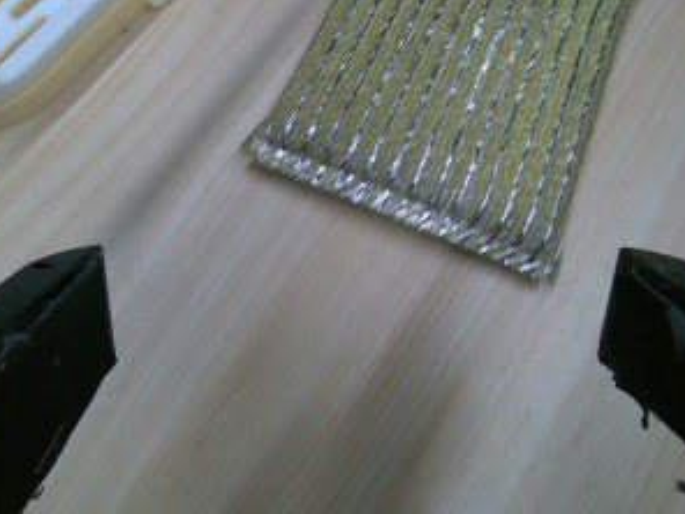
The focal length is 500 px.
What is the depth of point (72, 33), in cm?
15.1
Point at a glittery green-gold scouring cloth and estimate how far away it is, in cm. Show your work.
Pixel: (431, 119)
Edge pixels: (317, 36), (592, 118)
Apparent size = sqrt((592 - 317)^2 + (118 - 36)^2) = 287 px
True size: about 9.1 cm
Distance from the camera = focal length * true size / apparent size = 500 * 9.1 / 287 = 15.9 cm
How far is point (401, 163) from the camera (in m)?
0.153
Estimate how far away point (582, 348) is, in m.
0.137
